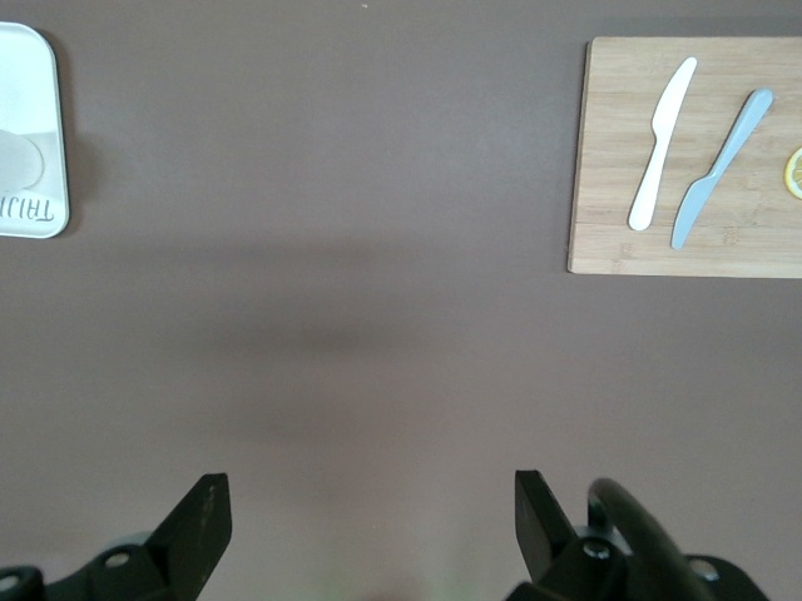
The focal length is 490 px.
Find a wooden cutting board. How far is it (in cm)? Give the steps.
Pixel: (747, 231)
Edges: (685, 39), (685, 274)
Size in the image = 274 - 39 = 235 px
True size ≈ 23.8 cm
Depth = focal length * true size / size in the image = 490 * 23.8 / 235 = 49.6 cm
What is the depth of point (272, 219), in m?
0.541
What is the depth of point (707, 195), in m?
0.507
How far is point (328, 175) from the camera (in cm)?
52.9
